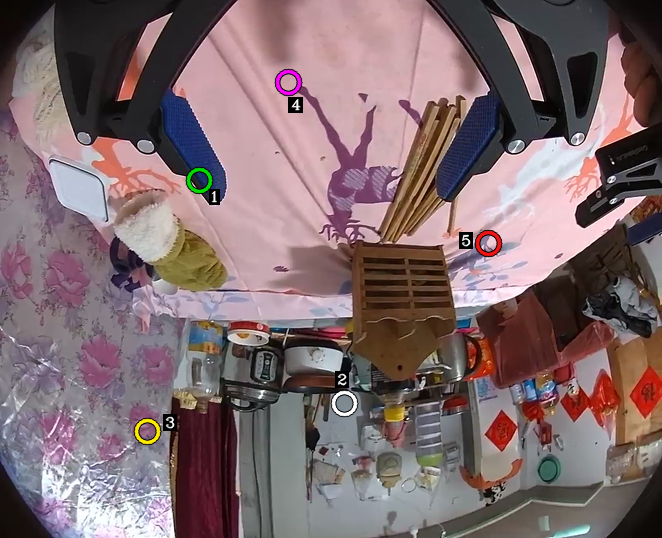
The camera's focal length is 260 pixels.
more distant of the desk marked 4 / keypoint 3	Keypoint 3
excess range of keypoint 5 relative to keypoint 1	10.9 inches
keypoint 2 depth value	88.4 inches
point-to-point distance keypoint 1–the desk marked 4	5.3 inches
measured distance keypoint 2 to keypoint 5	90.5 inches
